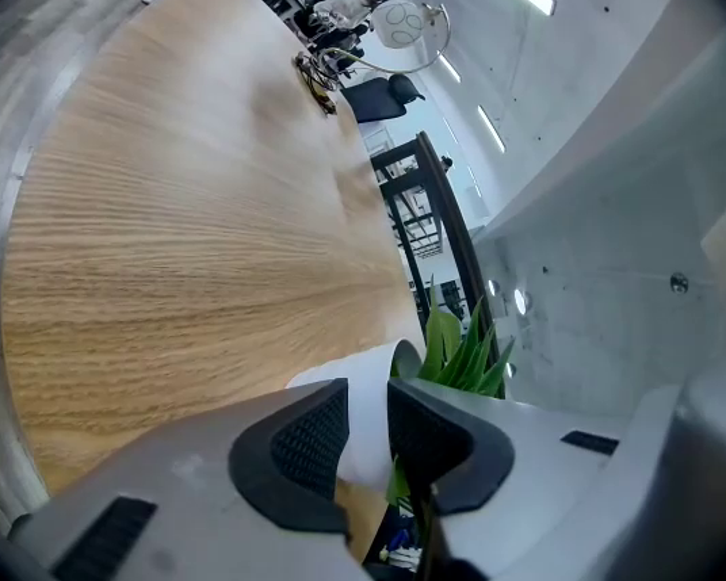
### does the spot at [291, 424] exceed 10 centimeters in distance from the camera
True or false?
false

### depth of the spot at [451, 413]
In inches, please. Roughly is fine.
approximately 3 inches

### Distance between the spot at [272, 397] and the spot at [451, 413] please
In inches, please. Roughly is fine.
approximately 3 inches

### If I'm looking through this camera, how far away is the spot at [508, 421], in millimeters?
approximately 58 millimeters

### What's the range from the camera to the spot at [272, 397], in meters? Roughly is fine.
approximately 0.08 meters

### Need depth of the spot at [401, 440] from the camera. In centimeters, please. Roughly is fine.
approximately 9 centimeters

